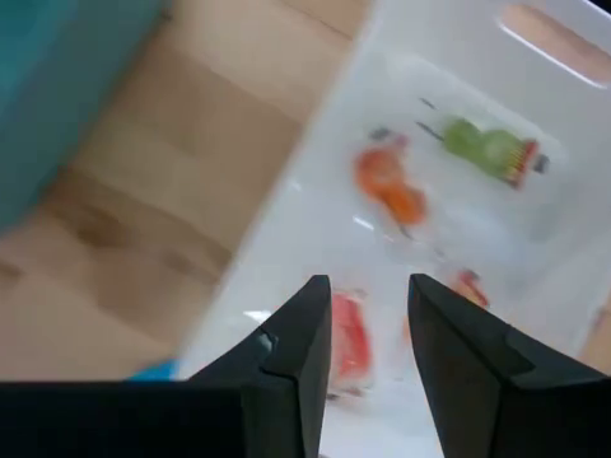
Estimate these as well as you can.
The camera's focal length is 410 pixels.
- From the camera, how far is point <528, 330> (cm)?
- Estimated at 18 centimetres.
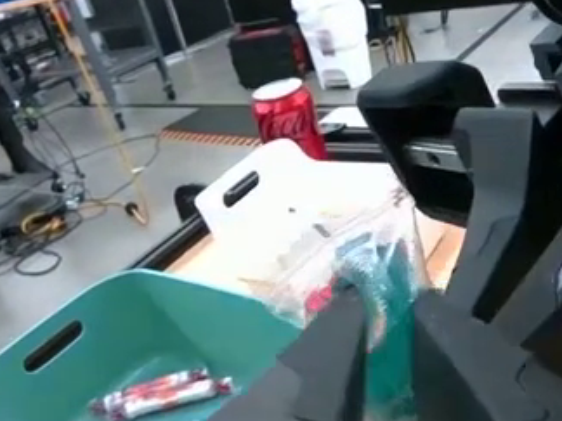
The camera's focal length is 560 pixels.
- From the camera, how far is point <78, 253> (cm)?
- Estimated at 263 centimetres.
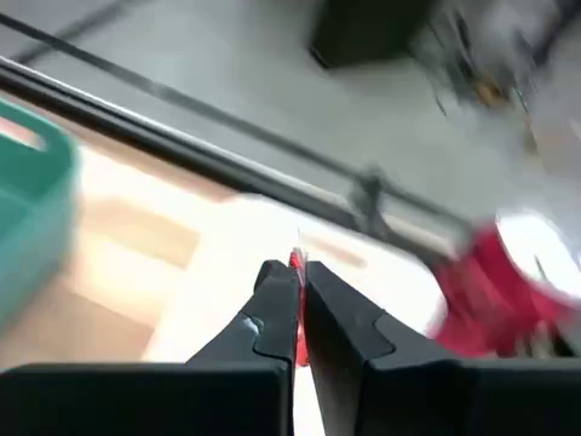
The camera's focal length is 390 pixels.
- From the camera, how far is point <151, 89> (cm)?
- Estimated at 170 centimetres.
